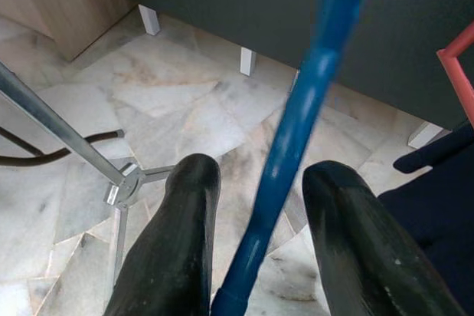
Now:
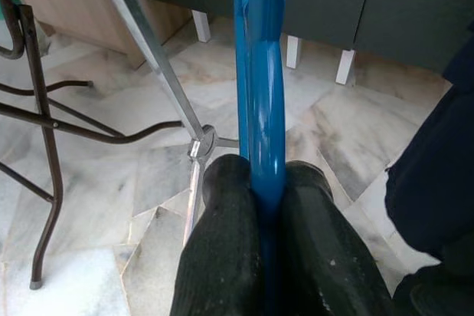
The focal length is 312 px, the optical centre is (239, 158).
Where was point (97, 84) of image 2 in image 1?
[22, 77]
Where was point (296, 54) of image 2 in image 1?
[250, 61]
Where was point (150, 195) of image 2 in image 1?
[76, 219]
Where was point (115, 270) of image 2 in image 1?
[27, 310]
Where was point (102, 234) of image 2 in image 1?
[16, 265]
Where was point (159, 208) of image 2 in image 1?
[86, 235]
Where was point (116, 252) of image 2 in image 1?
[31, 288]
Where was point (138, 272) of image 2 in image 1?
[55, 312]
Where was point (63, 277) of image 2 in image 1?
out of view
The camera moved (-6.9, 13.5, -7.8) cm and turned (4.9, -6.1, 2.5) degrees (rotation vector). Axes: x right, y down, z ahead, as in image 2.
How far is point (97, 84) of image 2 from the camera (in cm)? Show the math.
Match in image 1: (22, 77)
Lens distortion: small
With the camera's turn undone = (22, 77) rotated by (-4.9, 6.1, -2.5) degrees = (69, 117)
Disparity in y = 117 − 84 = 33 px
Pixels from centre = 117 − 158 = -41 px
Depth = (focal length × move down − pixels from centre × move ahead) / disparity = (312 × 13.5 − (-41) × (-7.8)) / 33 = (4212 − 319.8) / 33 = 3892.2 / 33 = 117.9 cm
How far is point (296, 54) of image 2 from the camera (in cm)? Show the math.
Match in image 1: (250, 61)
Lens distortion: small
With the camera's turn undone = (250, 61) rotated by (-4.9, 6.1, -2.5) degrees = (279, 88)
Disparity in y = 88 − 54 = 34 px
Pixels from centre = 88 − 158 = -70 px
Depth = (focal length × move down − pixels from centre × move ahead) / disparity = (312 × 13.5 − (-70) × (-7.8)) / 34 = (4212 − 546) / 34 = 3666 / 34 = 107.8 cm
